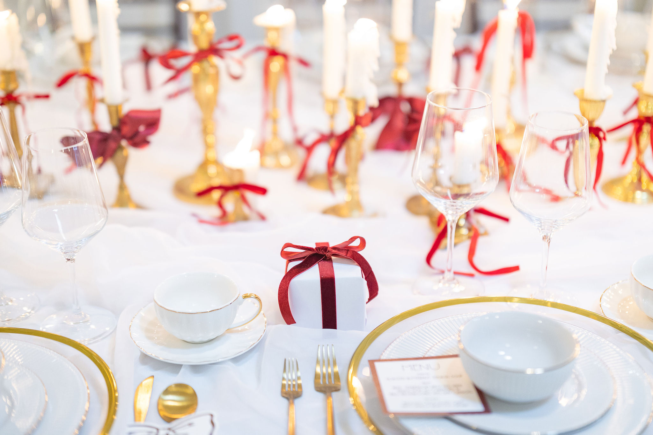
Q: length the white saucer near x=191, y=351 please
Use a full sentence.
A: The overall length of the white saucer near x=191, y=351 works out to 13.3 cm.
Q: Width of the wine glass near x=65, y=216 please. Use a full sentence.
A: Width-wise, the wine glass near x=65, y=216 comes in at 8.9 cm.
Q: Tell me how wide the small white bowl is. Use a full sentence.
A: Side to side, the width of the small white bowl is about 10.7 cm.
Q: Is the wine glass near x=65, y=216 or the menu card the nearer one? Use a full sentence.
A: For the wine glass near x=65, y=216 versus the menu card, closer to the camera is the menu card.
